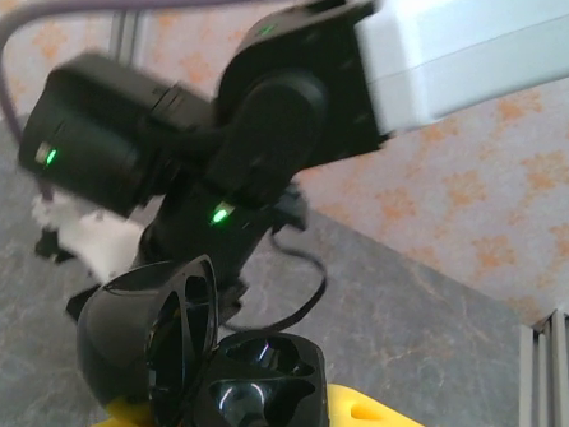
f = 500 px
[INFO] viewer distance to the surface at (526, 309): 0.694 m
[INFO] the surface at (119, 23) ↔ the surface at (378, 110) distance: 0.676 m
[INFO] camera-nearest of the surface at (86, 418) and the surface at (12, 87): the surface at (86, 418)
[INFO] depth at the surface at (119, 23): 0.762 m
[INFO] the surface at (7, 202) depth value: 0.511 m
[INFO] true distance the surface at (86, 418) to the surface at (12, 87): 0.493 m
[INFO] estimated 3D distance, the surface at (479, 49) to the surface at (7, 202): 0.485 m
